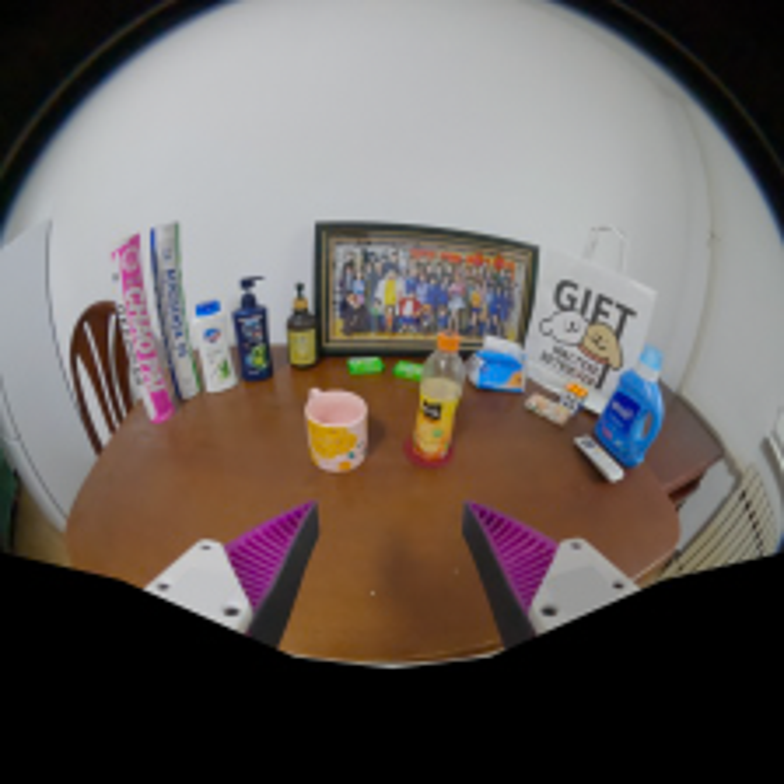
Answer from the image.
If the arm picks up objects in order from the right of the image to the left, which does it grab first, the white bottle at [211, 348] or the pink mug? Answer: The pink mug.
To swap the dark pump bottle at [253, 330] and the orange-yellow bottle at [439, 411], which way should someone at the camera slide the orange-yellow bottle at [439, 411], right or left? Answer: Left.
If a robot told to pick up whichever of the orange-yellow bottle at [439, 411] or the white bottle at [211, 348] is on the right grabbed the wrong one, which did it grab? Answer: The white bottle.
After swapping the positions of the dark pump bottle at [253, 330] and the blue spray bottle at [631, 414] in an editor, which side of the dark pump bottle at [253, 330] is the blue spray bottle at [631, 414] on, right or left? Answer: Left.
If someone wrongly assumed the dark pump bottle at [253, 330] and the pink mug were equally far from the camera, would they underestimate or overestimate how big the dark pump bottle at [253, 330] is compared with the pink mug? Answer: Underestimate.
